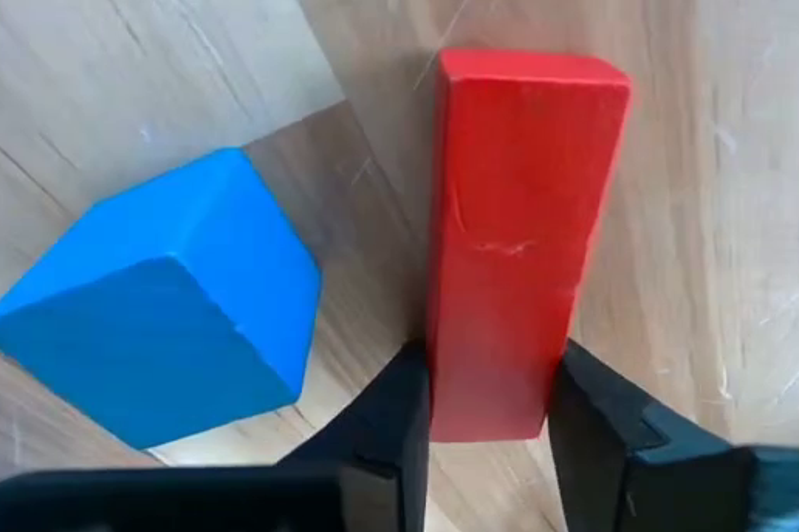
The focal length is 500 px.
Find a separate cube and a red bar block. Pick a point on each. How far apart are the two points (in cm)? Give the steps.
Separate cube: pixel (155, 319), depth ≈ 6.0 cm
Red bar block: pixel (530, 105), depth ≈ 6.4 cm
Gap across the image ≈ 5.3 cm
Depth gap = 6.4 − 6.0 = 0.4 cm
Total distance = √(gap across the image² + depth gap²) = √(5.3² + 0.4²) = 5.3 cm
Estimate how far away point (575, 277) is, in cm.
8.0
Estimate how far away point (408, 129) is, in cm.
7.7
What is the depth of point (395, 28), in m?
0.07
